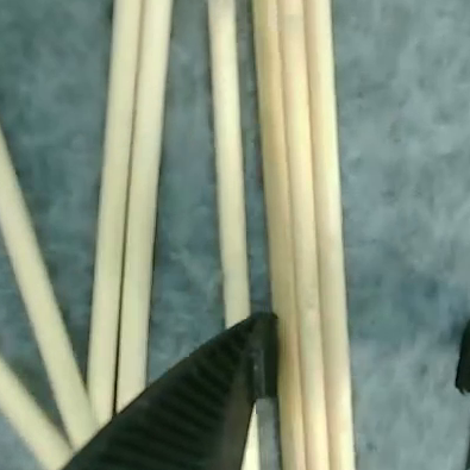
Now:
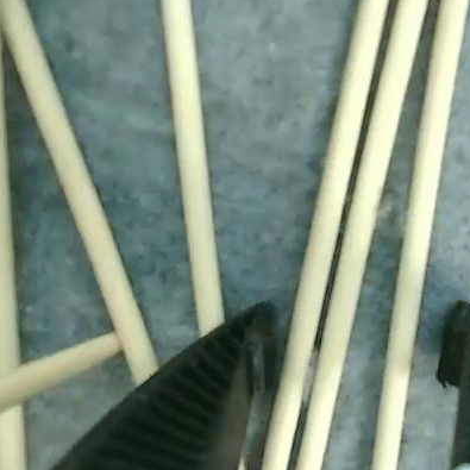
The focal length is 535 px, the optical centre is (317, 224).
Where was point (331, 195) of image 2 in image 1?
[103, 276]
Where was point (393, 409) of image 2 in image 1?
out of view
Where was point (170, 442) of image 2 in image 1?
on the gripper
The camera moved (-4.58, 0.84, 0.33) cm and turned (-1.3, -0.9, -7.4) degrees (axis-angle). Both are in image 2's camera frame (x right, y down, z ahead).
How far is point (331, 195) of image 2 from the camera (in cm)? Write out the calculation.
In image 1: (103, 276)
Lens distortion: small
With the camera's turn undone = (103, 276) rotated by (1.3, 0.9, 7.4) degrees = (109, 236)
Disparity in x = 109 − 331 = -222 px
Pixels from centre = 109 − 317 = -208 px
Depth = (focal length × move right − pixels from centre × move ahead) ÷ disparity = (535 × (-4.58) − (-208) × 0.33) ÷ (-222) = (-2450.3 − (-68.64)) ÷ (-222) = -2381.66 ÷ (-222) = 10.7 cm
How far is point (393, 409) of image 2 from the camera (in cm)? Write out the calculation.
In image 1: out of view, so can't triangulate
Depth by eye ≈ 11.4 cm
